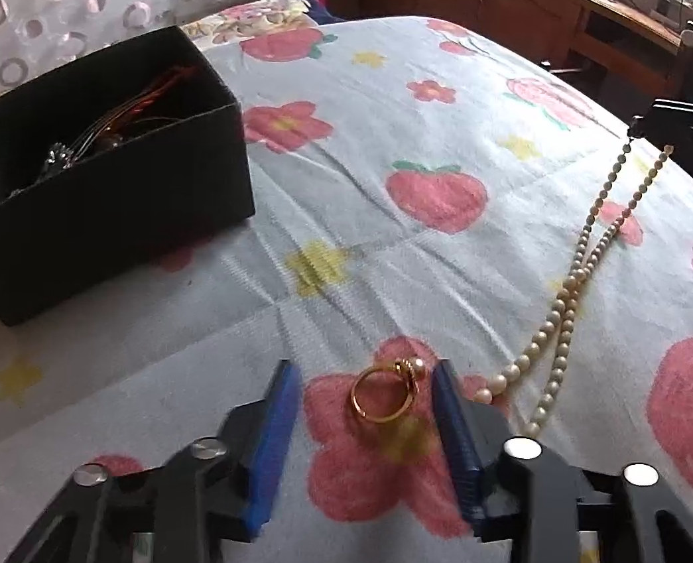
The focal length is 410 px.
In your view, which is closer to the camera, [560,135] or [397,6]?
[560,135]

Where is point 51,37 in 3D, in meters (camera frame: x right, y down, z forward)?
(-1.331, -1.059, 1.207)

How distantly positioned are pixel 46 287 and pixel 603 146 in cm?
32.7

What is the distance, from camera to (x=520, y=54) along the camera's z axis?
1111 millimetres

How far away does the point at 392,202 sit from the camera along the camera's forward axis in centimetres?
18.1

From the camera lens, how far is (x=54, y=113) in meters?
0.175

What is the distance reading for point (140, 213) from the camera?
13.6 cm

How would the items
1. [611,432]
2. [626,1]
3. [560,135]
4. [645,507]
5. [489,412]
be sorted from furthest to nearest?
[626,1] > [560,135] > [611,432] > [489,412] > [645,507]

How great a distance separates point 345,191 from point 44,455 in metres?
0.169

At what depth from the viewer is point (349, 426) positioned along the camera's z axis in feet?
0.400

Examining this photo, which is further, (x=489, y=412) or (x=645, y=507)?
(x=489, y=412)

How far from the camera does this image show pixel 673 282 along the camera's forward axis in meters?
0.160

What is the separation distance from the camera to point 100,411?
0.118m

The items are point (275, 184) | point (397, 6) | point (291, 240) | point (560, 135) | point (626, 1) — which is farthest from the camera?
point (397, 6)

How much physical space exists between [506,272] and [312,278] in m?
0.079

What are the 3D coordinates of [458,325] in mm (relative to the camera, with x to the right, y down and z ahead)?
(41, 16, 145)

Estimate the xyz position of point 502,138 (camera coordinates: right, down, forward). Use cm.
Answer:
(9.3, -8.6, 22.2)

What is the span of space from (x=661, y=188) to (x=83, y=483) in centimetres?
31.7

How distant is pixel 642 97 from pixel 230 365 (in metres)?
1.317

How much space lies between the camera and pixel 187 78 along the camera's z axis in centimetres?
17.1

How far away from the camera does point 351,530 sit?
0.102 metres

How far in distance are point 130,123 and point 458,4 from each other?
1474mm
